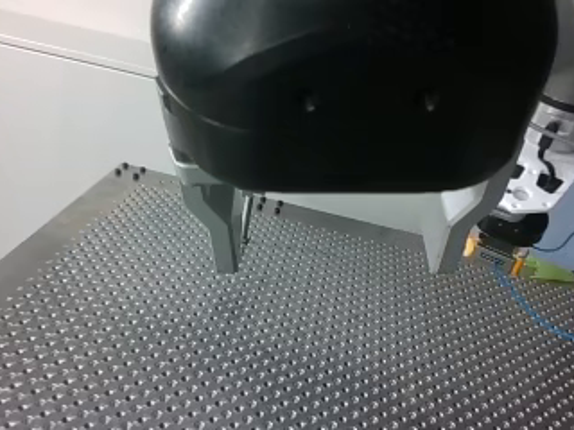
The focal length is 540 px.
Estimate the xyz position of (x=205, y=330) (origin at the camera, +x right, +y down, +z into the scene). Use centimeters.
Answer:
(-9.1, 12.9, 60.5)

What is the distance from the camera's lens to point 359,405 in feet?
1.797

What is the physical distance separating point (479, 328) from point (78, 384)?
489mm

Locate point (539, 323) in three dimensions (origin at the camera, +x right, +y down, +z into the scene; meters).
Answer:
(0.347, 0.150, 0.744)

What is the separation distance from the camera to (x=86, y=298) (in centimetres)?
61.6

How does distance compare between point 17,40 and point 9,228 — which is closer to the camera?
point 17,40

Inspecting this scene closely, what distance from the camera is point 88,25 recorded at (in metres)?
1.552

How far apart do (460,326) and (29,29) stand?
1305 mm

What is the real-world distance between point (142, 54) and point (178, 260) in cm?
87.5

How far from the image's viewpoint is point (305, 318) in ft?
2.161

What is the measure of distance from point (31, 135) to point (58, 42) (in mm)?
253

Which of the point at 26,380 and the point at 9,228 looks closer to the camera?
the point at 26,380

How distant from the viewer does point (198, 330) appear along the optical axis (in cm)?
60.3

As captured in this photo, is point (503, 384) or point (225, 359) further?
point (503, 384)

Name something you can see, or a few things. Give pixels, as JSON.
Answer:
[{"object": "blue cable", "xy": [562, 334]}]

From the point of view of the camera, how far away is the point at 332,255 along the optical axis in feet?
2.641

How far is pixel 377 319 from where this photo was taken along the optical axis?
2.244ft

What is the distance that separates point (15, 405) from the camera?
1.553 feet
